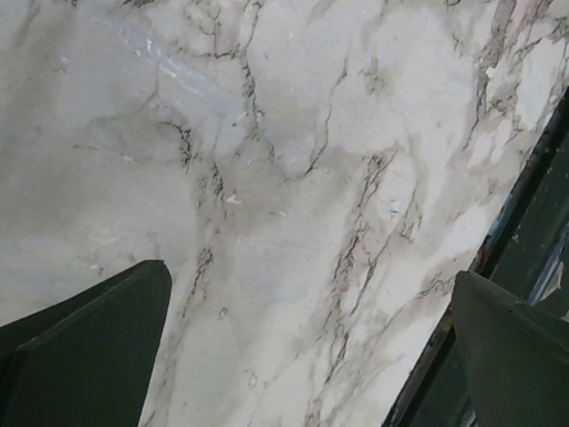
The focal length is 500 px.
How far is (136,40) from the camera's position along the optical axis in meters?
0.175

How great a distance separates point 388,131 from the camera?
0.806ft

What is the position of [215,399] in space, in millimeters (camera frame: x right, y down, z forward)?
(-32, 87, 236)

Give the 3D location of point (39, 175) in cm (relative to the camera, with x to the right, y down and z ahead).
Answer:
(-8.1, -1.2, 17.1)

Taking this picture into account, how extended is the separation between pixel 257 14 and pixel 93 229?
10.1 cm

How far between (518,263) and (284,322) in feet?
0.639

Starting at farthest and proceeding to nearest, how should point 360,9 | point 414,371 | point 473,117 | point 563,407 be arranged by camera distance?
1. point 414,371
2. point 473,117
3. point 360,9
4. point 563,407

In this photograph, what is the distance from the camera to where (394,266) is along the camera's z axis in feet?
0.905

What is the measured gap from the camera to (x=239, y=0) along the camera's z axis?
0.189 meters

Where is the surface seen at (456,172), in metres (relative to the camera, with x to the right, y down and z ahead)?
(0.099, -0.023, 0.282)

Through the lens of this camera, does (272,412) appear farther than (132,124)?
Yes

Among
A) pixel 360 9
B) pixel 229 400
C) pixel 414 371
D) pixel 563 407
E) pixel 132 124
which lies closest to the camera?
pixel 563 407

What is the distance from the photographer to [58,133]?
17.1 centimetres

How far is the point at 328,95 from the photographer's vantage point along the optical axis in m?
0.222

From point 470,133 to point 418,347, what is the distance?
0.443 ft

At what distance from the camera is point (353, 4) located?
8.46 inches

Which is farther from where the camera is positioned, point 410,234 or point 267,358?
point 410,234

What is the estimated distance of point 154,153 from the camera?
0.622ft

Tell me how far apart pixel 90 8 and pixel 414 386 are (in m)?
0.279

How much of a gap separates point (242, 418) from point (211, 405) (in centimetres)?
2.2

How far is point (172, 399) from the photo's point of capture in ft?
0.734

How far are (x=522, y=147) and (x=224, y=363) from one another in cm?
22.2

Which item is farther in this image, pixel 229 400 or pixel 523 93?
pixel 523 93
